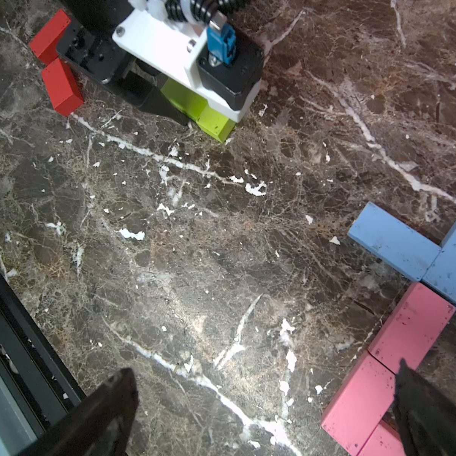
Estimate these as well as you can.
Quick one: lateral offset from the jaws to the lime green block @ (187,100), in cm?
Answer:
Relative to the jaws, the side-to-side position of the lime green block @ (187,100) is 7.9 centimetres left.
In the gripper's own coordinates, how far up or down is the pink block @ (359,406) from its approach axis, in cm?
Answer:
The TCP, moving up or down in the gripper's frame to center on the pink block @ (359,406), needs to go 9.6 centimetres down.
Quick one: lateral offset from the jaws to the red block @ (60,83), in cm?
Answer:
Relative to the jaws, the side-to-side position of the red block @ (60,83) is 24.4 centimetres left.
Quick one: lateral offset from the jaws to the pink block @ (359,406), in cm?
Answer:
Relative to the jaws, the side-to-side position of the pink block @ (359,406) is 6.8 centimetres right.
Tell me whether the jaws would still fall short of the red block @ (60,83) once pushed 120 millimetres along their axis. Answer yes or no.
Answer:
yes
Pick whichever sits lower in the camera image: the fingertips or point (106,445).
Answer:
Point (106,445) is lower in the camera image.
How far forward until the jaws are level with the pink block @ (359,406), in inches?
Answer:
The pink block @ (359,406) lies ahead of the gripper tips, along the gripper axis, by 2.0 inches.
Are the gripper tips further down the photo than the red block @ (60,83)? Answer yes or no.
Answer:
Yes.
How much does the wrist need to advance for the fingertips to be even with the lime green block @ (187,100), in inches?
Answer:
Counting only the direction the gripper points, the lime green block @ (187,100) is ahead of the jaw tips by 8.8 inches.
